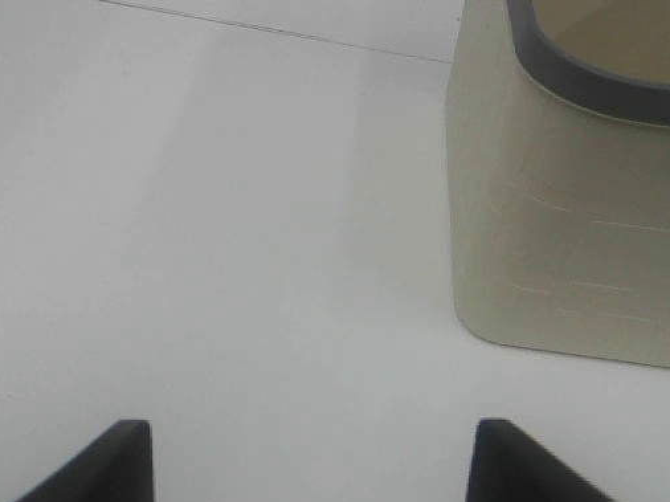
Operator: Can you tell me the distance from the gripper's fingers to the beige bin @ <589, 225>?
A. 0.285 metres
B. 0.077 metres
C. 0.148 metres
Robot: A
